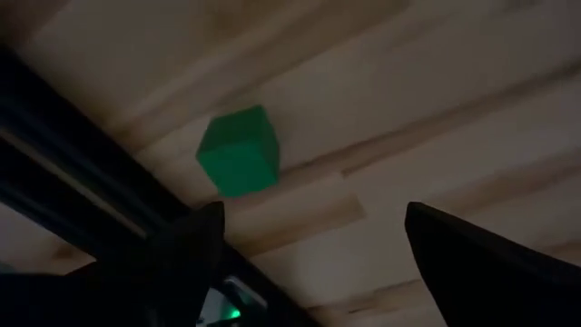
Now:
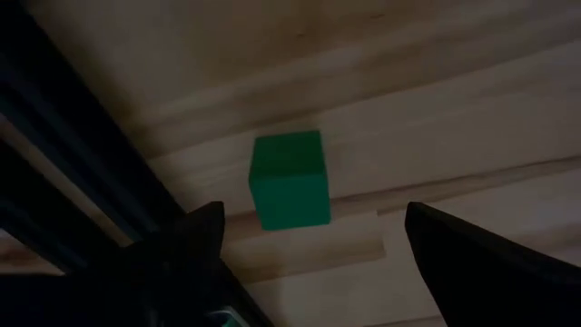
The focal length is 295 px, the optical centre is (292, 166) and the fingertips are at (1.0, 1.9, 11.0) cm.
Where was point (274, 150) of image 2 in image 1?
[224, 126]
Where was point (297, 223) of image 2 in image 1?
[251, 187]
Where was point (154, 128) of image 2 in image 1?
[134, 126]
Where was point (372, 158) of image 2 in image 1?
[319, 121]
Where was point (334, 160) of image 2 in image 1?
[284, 130]
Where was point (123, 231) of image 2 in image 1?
[132, 221]
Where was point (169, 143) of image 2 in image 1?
[147, 136]
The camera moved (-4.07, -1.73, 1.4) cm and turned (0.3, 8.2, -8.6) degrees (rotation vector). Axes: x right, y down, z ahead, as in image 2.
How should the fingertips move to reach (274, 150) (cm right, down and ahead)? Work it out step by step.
Same point in image 1: (224, 126)
Lens distortion: small
Corrected for the turn = (224, 126) rotated by (-0.3, -8.2, 8.6) degrees = (185, 112)
Shift in x = 185 - 274 = -89 px
Pixels from centre = 185 - 292 = -107 px
Depth = (focal length * move right - pixels from centre * move ahead) / shift = (295 * (-4.07) - (-107) * 1.4) / (-89) = (-1200.65 - (-149.8)) / (-89) = -1050.85 / (-89) = 11.8 cm
Right of the camera = (x - centre x) * depth / focal length = (274 - 292) * 11.8 / 295 = -0.7 cm
Down from the camera = (y - centre y) * depth / focal length = (150 - 166) * 11.8 / 295 = -0.6 cm
From the fingertips = (right, down, depth) - fingertips = (-0.7, -0.6, 11.8) - (1.0, 1.9, 11.0) = (-1.7, -2.5, 0.8) cm
Would the fingertips close on that exact spot? no
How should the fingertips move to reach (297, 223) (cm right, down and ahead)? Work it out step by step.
Same point in image 1: (251, 187)
Lens distortion: small
Corrected for the turn = (251, 187) rotated by (-0.3, -8.2, 8.6) degrees = (204, 179)
Shift in x = 204 - 297 = -93 px
Pixels from centre = 204 - 292 = -88 px
Depth = (focal length * move right - pixels from centre * move ahead) / shift = (295 * (-4.07) - (-88) * 1.4) / (-93) = (-1200.65 - (-123.2)) / (-93) = -1077.45 / (-93) = 11.6 cm
Right of the camera = (x - centre x) * depth / focal length = (297 - 292) * 11.6 / 295 = 0.2 cm
Down from the camera = (y - centre y) * depth / focal length = (223 - 166) * 11.6 / 295 = 2.2 cm
From the fingertips = (right, down, depth) - fingertips = (0.2, 2.2, 11.6) - (1.0, 1.9, 11.0) = (-0.8, 0.3, 0.6) cm
Would the fingertips close on that exact spot? yes
